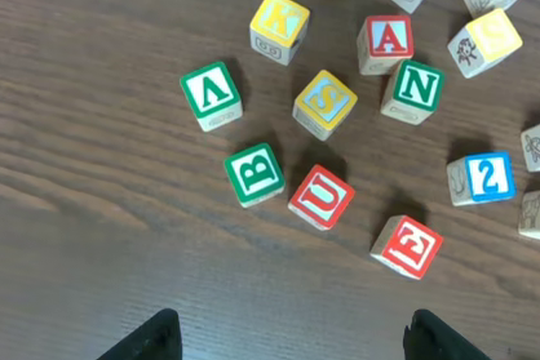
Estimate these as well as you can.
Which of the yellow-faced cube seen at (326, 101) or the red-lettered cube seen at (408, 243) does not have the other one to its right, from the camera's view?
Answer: The red-lettered cube.
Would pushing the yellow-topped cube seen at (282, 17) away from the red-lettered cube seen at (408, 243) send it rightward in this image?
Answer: No.
